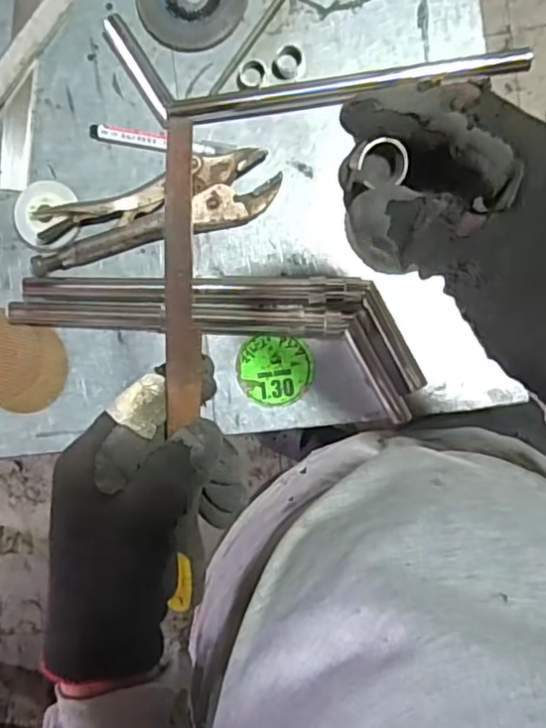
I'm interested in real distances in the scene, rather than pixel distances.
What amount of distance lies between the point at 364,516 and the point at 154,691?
0.511ft

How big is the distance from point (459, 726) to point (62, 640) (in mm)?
207

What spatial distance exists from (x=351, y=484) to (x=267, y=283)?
8.09 inches

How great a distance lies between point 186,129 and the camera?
26.0cm

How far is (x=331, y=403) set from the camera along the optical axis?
1.793 feet

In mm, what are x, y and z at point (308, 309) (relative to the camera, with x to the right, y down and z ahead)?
(27, -45, 526)

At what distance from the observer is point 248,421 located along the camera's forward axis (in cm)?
55.1

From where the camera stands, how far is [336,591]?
0.297 metres

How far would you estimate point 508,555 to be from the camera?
0.993 feet

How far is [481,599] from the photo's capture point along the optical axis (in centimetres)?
28.0

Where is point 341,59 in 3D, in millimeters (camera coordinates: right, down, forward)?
(56, -261, 543)

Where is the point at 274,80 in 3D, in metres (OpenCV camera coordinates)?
(-0.001, -0.245, 0.544)

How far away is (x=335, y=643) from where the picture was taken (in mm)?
282

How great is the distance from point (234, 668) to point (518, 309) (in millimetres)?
229

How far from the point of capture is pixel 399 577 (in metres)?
0.291

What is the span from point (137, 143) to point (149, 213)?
0.065 meters

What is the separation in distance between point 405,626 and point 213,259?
36.8cm

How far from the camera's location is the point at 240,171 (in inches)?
20.86
